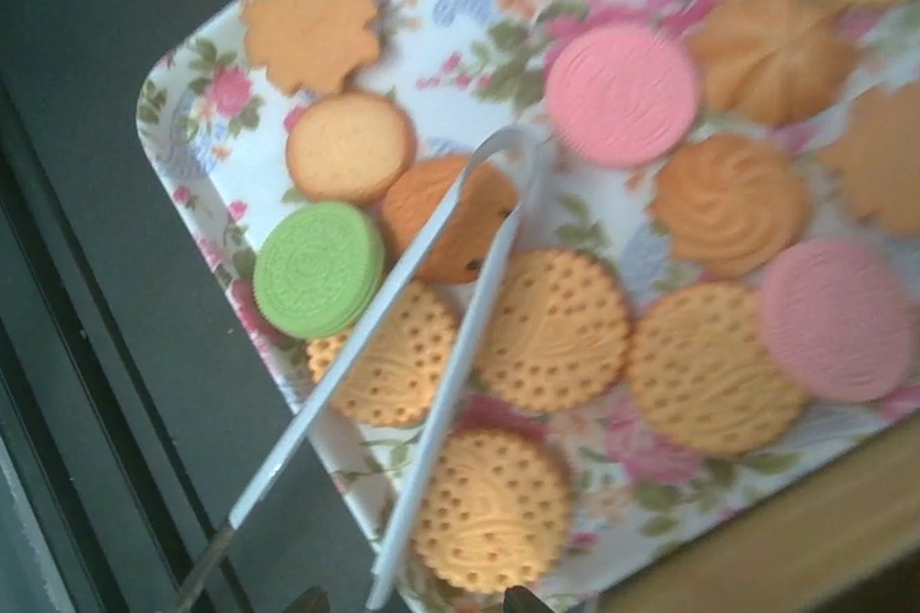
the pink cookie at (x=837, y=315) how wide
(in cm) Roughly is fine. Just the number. 4
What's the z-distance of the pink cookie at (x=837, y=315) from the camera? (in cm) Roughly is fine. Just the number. 16
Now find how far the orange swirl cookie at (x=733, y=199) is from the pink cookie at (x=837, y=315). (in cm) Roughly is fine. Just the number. 4
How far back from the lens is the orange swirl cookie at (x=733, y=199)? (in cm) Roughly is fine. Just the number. 16
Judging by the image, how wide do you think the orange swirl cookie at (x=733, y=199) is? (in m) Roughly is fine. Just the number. 0.04
